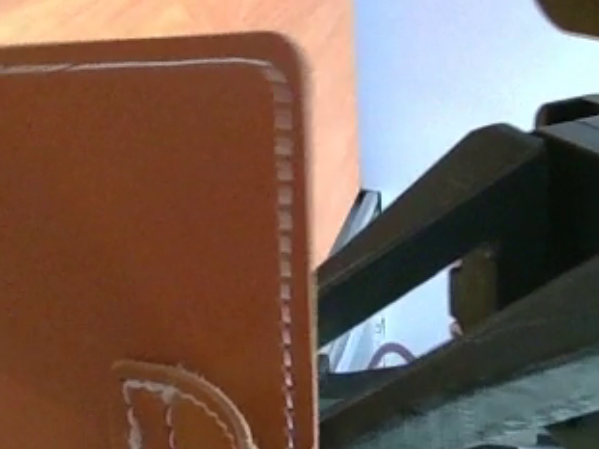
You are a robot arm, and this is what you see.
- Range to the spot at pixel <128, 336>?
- 9.5 centimetres
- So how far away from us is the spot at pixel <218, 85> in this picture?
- 8.6 centimetres
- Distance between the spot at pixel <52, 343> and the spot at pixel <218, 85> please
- 4.1 centimetres
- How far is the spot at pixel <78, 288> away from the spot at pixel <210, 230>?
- 2.0 centimetres
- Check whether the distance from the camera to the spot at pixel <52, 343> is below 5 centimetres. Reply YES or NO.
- NO
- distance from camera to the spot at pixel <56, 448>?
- 10.1 centimetres
